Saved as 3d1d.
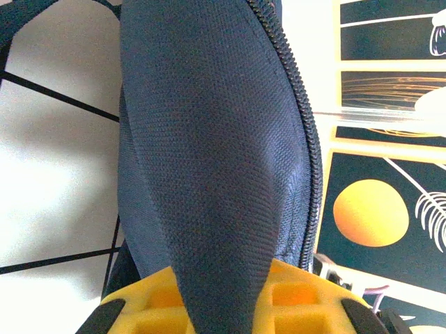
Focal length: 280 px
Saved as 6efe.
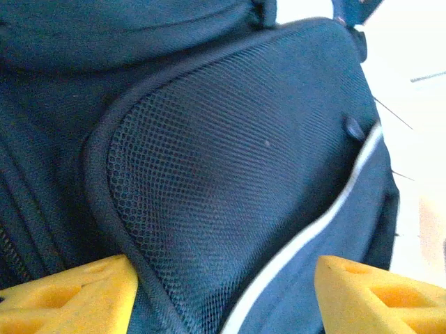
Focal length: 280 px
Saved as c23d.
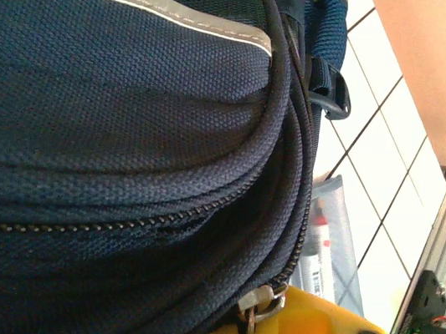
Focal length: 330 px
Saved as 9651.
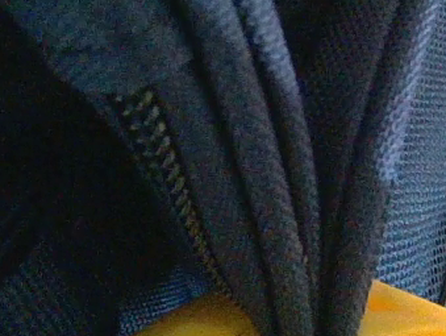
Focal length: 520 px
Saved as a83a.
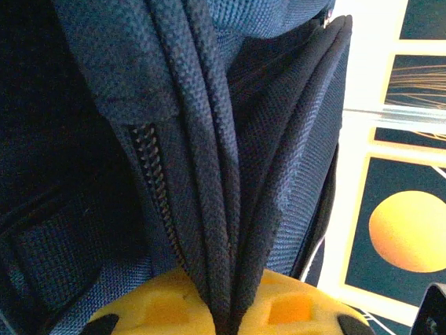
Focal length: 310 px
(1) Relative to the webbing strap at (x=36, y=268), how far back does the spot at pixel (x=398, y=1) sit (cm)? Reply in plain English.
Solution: The additional distance from the camera to the spot at pixel (x=398, y=1), beyond the webbing strap at (x=36, y=268), is 35.6 cm.
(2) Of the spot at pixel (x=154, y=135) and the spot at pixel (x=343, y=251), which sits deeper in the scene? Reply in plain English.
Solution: Comparing how far the spot at pixel (x=154, y=135) and the spot at pixel (x=343, y=251) are from the camera, the farther is the spot at pixel (x=343, y=251).
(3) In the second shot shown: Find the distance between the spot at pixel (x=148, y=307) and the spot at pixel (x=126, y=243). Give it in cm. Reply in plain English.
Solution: A string stretched from the spot at pixel (x=148, y=307) to the spot at pixel (x=126, y=243) would measure 2.3 cm.
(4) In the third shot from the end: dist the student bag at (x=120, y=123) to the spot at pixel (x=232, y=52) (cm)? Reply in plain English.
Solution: Between the student bag at (x=120, y=123) and the spot at pixel (x=232, y=52), the distance is 3.6 cm.
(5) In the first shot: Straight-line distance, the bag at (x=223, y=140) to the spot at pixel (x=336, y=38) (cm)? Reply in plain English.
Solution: The distance of the bag at (x=223, y=140) from the spot at pixel (x=336, y=38) is about 47.1 cm.
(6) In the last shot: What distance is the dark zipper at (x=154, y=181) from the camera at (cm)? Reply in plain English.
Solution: Along the camera's viewing axis, the dark zipper at (x=154, y=181) is 7.0 cm out.
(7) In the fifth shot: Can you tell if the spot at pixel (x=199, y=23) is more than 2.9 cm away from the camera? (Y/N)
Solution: Y
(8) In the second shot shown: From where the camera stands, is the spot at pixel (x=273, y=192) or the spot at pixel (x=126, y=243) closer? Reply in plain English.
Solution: Of the spot at pixel (x=273, y=192) and the spot at pixel (x=126, y=243), the one in front from the camera's view is the spot at pixel (x=126, y=243).
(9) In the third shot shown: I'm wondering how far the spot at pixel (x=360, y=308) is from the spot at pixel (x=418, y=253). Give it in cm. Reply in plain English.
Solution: Taking depth into account, the spot at pixel (x=418, y=253) and the spot at pixel (x=360, y=308) are 15.6 cm apart.
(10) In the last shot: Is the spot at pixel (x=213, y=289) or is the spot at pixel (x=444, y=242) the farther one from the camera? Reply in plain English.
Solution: Checking the spot at pixel (x=213, y=289) against the spot at pixel (x=444, y=242), the farther from the camera turns out to be the spot at pixel (x=444, y=242).
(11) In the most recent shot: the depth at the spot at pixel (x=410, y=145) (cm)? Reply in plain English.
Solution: The image puts the spot at pixel (x=410, y=145) at a depth of 73.3 cm.
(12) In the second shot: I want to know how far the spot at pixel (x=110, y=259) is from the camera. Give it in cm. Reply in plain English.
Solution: The distance between the lens and the spot at pixel (x=110, y=259) is 8.4 cm.
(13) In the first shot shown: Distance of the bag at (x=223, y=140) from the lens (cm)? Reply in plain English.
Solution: Relative to the camera, the bag at (x=223, y=140) sits at a depth of 7.8 cm.
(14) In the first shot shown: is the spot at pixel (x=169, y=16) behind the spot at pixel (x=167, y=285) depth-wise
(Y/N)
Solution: Y
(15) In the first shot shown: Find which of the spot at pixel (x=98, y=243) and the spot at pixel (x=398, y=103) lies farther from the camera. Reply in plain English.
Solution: When the spot at pixel (x=98, y=243) and the spot at pixel (x=398, y=103) are compared by camera distance, the farther is the spot at pixel (x=398, y=103).
